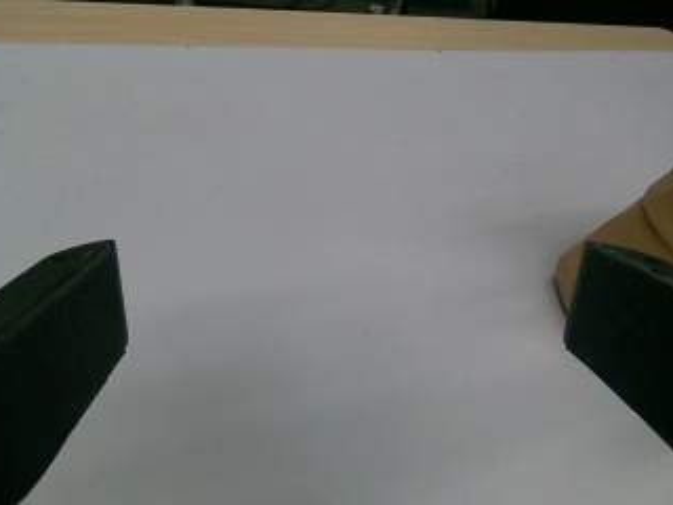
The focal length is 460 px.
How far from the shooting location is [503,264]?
0.808 ft

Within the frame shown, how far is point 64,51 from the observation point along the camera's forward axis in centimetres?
27.6

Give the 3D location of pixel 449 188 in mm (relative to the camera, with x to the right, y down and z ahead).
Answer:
(66, -38, 274)

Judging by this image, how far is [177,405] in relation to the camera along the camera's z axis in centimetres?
16.5

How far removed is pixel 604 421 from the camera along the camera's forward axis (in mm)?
201

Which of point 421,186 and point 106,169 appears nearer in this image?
point 106,169

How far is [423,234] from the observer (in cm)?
24.6

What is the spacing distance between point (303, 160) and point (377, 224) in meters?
0.058

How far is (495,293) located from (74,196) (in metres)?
0.211

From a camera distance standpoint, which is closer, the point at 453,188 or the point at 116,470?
the point at 116,470

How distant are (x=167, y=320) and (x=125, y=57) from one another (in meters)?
0.194

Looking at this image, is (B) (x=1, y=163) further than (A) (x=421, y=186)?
No

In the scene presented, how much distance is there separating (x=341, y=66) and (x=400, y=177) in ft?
0.375

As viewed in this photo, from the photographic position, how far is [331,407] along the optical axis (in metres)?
0.178

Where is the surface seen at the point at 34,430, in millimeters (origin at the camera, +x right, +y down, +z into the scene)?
(-43, 25, 62)

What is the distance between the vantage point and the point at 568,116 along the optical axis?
0.354m

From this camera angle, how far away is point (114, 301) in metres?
0.083

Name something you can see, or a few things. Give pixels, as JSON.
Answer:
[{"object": "cup", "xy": [627, 238]}]
